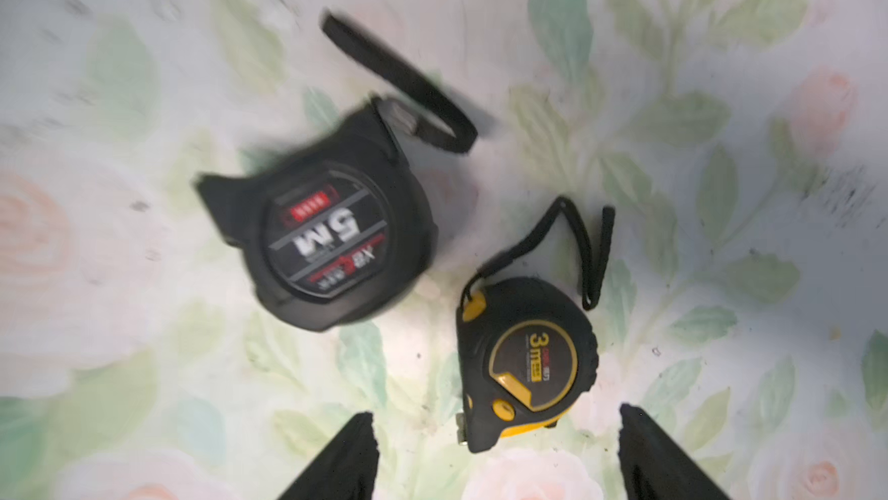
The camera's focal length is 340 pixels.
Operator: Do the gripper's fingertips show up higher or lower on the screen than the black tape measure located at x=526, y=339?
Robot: Lower.
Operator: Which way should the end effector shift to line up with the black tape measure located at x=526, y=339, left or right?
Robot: Right.
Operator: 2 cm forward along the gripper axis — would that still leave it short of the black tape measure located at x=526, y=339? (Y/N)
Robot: Y.
